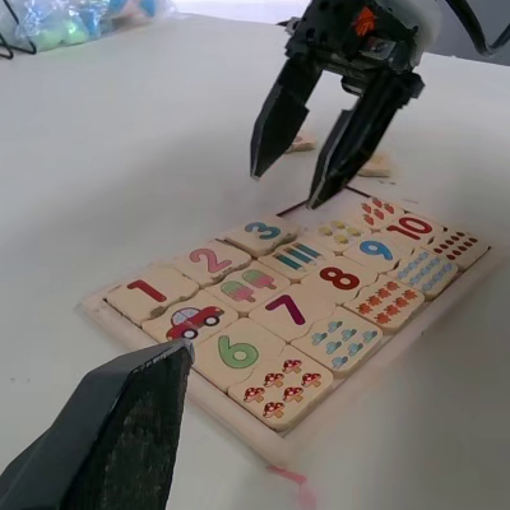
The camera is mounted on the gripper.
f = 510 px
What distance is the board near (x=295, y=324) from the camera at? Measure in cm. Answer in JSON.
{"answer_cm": 22.9}
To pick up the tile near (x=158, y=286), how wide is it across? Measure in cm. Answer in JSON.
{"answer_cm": 3.5}
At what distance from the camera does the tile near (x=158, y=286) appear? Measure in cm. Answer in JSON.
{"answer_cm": 24.2}
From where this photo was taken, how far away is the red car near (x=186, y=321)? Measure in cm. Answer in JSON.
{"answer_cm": 22.5}
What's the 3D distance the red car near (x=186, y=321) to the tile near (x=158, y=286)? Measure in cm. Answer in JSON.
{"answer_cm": 3.0}
